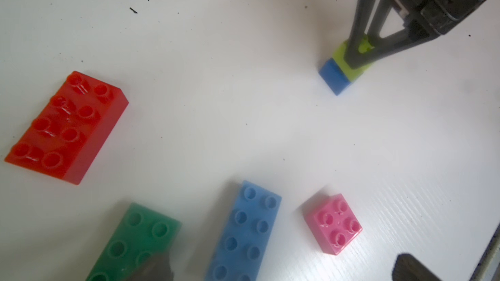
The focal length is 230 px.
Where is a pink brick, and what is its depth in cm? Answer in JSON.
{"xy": [335, 226], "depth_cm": 17.7}
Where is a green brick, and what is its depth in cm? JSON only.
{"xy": [145, 231], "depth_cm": 13.7}
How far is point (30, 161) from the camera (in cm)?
13.2
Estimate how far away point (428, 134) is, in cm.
26.3
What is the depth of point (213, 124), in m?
0.19
